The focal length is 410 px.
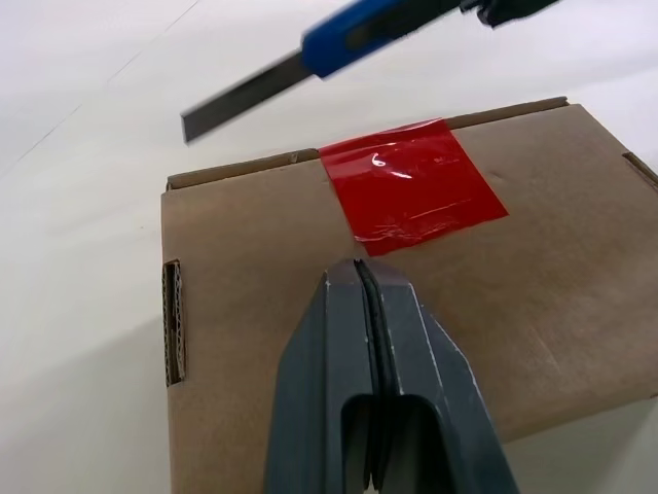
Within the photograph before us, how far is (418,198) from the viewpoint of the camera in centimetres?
12.2

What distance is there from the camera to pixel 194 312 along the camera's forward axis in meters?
0.102

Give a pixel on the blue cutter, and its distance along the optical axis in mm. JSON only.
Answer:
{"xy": [339, 46], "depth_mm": 114}

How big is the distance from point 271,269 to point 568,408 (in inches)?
2.99

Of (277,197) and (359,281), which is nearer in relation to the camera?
(359,281)

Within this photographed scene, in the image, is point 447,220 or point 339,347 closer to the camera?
point 339,347

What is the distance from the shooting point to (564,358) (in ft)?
0.302

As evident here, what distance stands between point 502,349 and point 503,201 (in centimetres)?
4.7

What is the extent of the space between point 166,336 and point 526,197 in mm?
108

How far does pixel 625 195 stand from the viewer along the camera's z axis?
119mm

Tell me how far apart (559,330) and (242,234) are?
0.281 feet

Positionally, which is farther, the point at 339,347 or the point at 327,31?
the point at 327,31

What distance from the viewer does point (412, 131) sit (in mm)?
138

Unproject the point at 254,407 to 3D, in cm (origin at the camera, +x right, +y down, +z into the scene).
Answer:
(-1.6, 3.4, 8.6)

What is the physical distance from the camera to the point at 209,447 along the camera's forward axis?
0.269 ft

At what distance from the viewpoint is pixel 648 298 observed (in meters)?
0.099

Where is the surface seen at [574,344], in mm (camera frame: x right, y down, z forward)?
(57, 22, 94)

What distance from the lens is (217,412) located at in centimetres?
8.7
